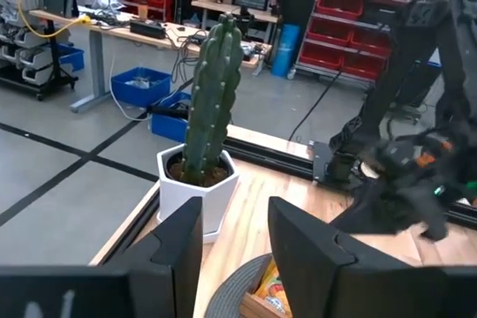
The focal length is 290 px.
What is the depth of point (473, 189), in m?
0.319
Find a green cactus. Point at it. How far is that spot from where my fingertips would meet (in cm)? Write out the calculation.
Where the fingertips would meet: at (237, 211), depth ≈ 11.0 cm
Green cactus: at (217, 69), depth ≈ 36.6 cm
Ahead = object depth - fingertip depth = 36.6 - 11.0 = 25.6 cm
Right of the fingertips ≈ -0.1 cm
Down from the fingertips ≈ -13.7 cm
Distance = sqrt(ahead^2 + right^2 + down^2) = sqrt(25.6^2 + (-0.1)^2 + (-13.7)^2) = 29.0 cm
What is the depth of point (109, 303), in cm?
3.4
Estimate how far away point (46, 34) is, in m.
2.393
